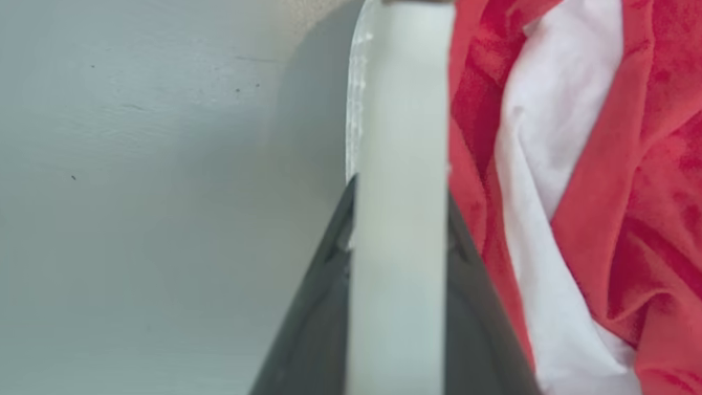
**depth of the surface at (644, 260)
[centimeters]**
13.6 cm or so.

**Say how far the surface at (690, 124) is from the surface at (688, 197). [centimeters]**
approx 2.5 cm

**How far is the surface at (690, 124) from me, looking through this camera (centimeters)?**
Maybe 14.9 cm.

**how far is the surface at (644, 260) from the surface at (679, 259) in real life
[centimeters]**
It comes to 1.1 cm.

